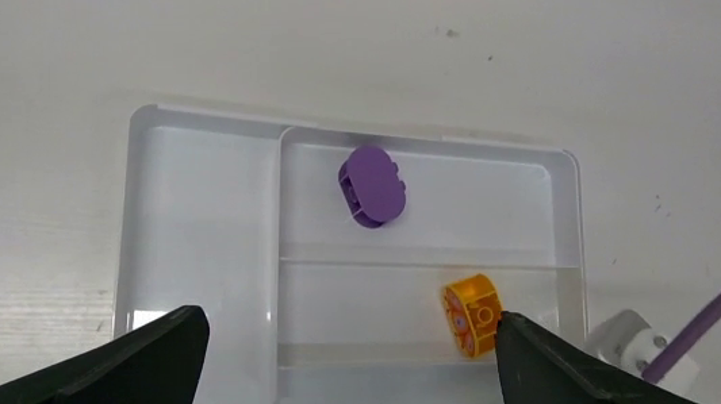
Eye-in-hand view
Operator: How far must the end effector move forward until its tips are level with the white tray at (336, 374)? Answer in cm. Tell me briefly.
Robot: Estimated 11.9 cm.
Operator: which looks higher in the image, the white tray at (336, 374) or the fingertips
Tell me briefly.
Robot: The fingertips are higher in the image.
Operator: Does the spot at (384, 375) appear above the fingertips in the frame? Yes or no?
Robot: No.
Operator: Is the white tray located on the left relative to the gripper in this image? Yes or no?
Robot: yes
